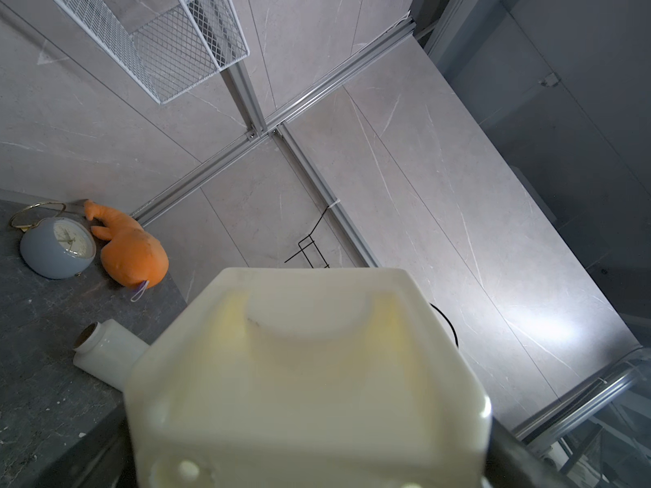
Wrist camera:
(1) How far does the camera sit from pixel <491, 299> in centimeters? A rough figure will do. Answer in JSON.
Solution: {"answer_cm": 79}
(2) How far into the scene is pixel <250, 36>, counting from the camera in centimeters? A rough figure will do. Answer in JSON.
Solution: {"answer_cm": 47}
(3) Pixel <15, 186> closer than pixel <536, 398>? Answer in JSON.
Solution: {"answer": true}
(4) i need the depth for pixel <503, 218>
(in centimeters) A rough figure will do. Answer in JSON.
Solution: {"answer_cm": 80}
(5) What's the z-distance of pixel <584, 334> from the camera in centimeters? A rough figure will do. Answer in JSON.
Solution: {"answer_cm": 79}
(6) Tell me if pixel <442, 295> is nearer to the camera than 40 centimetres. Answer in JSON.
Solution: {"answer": false}
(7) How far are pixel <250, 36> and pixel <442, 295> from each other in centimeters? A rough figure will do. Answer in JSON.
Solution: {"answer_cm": 73}
